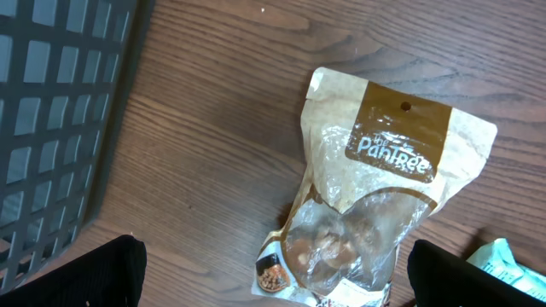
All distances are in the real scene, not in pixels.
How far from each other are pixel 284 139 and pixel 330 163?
0.06 metres

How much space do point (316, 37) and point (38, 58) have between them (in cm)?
20.4

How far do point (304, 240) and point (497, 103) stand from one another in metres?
0.20

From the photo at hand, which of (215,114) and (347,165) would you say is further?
(215,114)

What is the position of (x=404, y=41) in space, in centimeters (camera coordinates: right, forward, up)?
(11.2, 23.6, 9.7)

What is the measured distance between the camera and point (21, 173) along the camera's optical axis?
18.8 cm

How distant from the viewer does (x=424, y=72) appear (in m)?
0.24

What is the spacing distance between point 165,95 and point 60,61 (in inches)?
4.31

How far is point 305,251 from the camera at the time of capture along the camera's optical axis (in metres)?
0.25

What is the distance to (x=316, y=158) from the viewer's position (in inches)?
9.23

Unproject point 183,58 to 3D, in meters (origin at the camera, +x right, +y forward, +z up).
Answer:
(-0.091, 0.276, 0.096)

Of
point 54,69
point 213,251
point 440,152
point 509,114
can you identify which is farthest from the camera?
point 213,251

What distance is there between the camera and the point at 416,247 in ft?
0.30

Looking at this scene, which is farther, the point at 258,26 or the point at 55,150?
the point at 258,26

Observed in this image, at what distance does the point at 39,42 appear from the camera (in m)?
0.16

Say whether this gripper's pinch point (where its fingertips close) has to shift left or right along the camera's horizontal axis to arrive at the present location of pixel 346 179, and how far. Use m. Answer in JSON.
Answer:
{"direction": "right", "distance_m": 0.061}

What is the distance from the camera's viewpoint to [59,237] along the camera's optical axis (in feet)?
0.86

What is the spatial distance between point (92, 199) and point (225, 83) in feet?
0.66

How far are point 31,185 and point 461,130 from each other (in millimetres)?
327

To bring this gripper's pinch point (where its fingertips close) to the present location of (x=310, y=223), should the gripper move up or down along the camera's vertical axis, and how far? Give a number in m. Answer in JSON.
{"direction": "down", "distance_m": 0.029}

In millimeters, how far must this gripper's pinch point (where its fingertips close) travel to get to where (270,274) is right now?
183

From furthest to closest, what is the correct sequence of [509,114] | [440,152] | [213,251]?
[213,251] > [509,114] > [440,152]

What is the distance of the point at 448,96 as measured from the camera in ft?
0.78

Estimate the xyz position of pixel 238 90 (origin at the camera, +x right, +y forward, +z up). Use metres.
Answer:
(-0.035, 0.271, 0.062)

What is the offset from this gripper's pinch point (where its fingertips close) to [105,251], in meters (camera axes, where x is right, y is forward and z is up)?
(-0.047, -0.017, 0.006)

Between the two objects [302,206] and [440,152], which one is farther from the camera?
[302,206]

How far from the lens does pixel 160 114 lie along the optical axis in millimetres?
292
